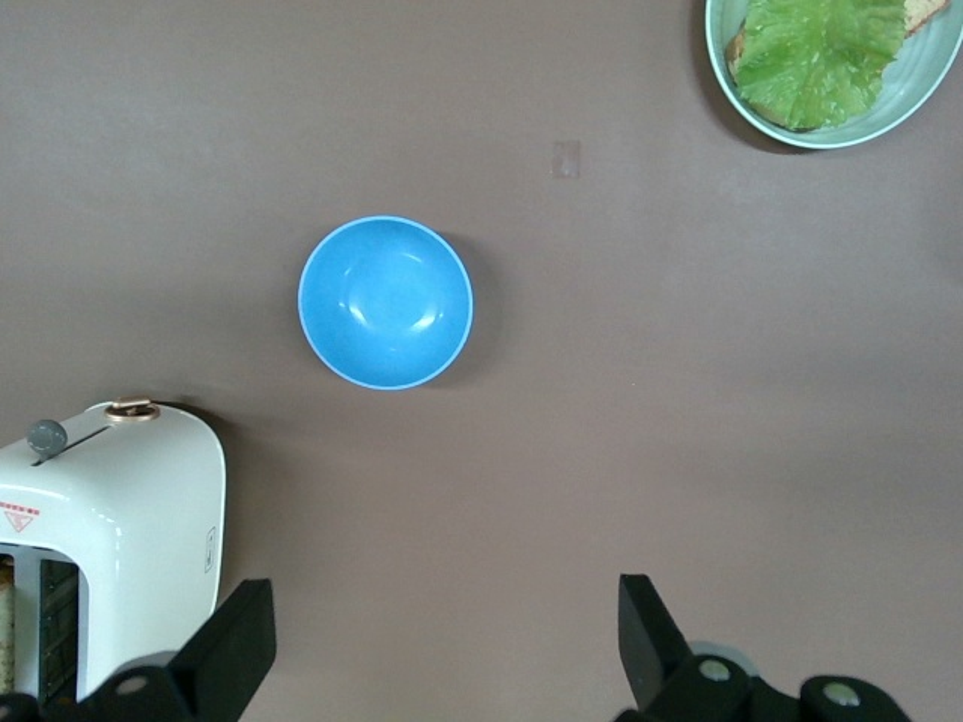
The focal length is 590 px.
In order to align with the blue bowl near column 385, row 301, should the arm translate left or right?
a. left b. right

a.

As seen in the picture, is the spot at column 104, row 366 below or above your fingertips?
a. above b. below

a.

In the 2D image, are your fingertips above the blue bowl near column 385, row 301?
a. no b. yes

a.

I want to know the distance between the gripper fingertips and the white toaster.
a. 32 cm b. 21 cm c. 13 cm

a.

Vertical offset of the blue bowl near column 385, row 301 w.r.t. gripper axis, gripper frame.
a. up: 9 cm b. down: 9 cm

a.

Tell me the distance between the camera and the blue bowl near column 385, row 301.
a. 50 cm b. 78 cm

a.

